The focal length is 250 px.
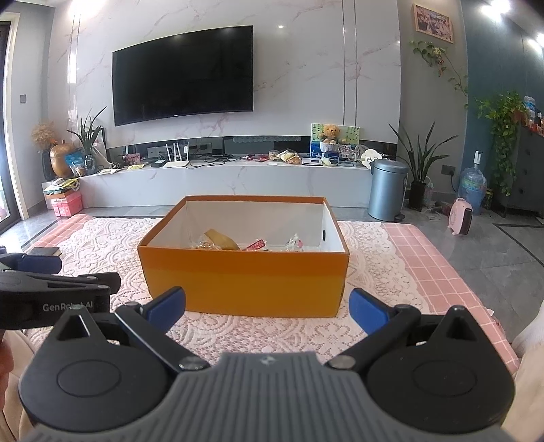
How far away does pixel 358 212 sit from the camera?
1754 millimetres

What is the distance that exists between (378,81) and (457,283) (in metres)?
1.80

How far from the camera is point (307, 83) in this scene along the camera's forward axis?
1666 millimetres

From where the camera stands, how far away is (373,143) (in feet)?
6.07

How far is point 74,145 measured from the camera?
184.6 centimetres

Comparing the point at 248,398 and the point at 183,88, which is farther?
the point at 183,88

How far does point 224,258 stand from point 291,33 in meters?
1.91

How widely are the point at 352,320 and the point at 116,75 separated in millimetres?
2295

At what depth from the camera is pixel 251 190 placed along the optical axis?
1812mm

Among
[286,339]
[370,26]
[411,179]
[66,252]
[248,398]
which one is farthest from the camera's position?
[411,179]

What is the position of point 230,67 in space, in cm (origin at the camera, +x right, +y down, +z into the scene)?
(-27.4, -115.7, 154.4)

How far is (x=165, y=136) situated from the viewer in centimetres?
188.8

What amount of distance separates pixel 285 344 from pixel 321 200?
28.9cm

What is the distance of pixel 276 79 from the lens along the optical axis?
166.4 cm

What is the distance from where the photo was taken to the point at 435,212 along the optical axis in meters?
1.77

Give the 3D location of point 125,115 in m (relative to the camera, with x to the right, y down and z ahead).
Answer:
(-1.179, -0.940, 1.706)

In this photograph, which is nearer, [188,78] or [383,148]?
[188,78]

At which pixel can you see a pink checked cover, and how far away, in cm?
[439,272], 44.8 cm
